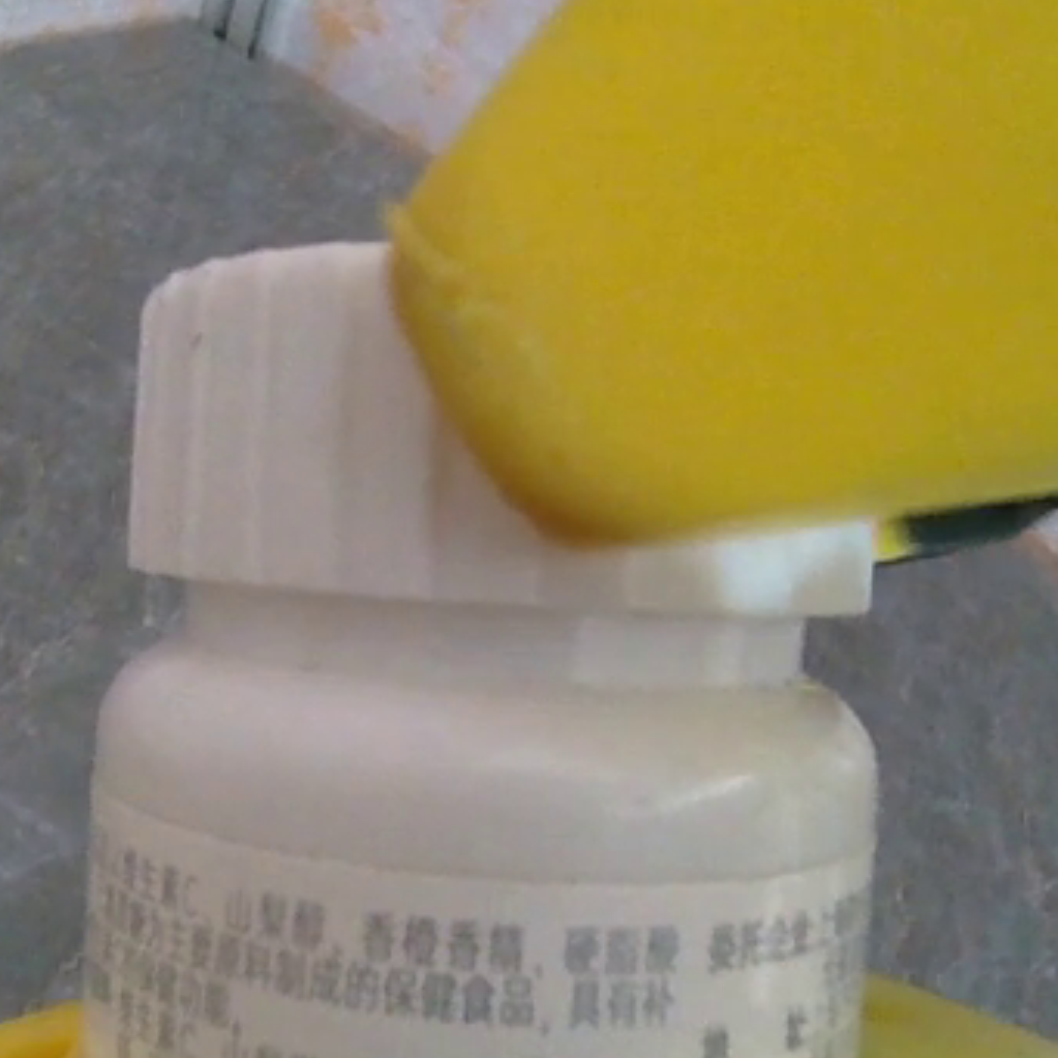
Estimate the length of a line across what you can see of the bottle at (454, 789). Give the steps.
Actual size ≈ 4.1 cm
Endpoints: (94, 778), (873, 803)
Apparent size = sqrt((873 - 94)^2 + (803 - 778)^2) = 779 px
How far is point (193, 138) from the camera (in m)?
0.587
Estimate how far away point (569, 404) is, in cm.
4.7
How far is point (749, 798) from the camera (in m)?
0.056
